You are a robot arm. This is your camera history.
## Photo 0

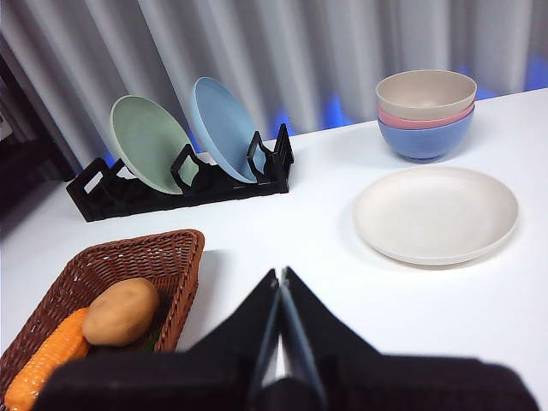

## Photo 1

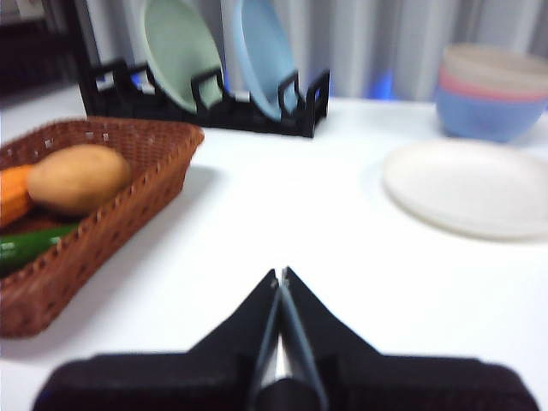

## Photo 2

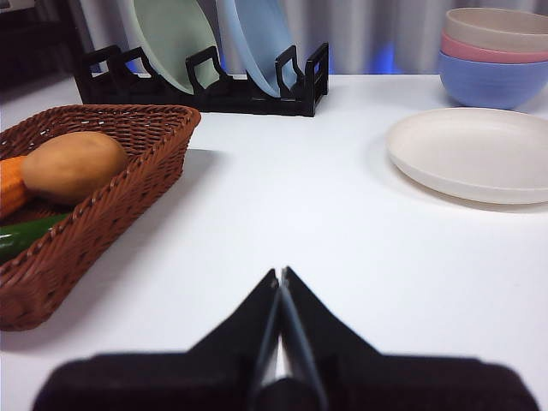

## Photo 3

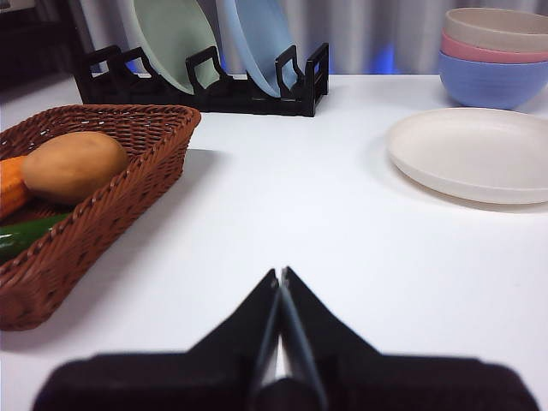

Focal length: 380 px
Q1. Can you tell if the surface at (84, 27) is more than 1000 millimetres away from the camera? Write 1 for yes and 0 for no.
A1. 0

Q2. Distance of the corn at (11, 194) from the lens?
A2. 323 millimetres

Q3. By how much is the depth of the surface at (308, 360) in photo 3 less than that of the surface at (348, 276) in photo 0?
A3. 389 millimetres

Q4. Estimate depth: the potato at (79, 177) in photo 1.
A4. 329 millimetres

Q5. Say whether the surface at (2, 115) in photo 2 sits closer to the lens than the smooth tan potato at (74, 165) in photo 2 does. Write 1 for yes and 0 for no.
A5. 0

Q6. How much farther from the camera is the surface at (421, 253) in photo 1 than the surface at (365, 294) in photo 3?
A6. 71 millimetres

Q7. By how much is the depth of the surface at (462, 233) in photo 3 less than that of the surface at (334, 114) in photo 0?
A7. 503 millimetres

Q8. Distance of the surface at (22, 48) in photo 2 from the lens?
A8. 706 millimetres

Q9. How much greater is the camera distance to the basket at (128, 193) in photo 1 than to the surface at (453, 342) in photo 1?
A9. 49 millimetres

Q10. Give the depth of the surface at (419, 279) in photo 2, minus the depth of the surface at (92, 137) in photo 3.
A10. -68 millimetres

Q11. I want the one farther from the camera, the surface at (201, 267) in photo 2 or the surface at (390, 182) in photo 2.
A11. The surface at (390, 182) in photo 2

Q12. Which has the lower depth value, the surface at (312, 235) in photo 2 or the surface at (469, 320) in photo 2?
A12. The surface at (469, 320) in photo 2

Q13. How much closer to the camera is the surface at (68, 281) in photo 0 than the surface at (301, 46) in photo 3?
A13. 244 millimetres

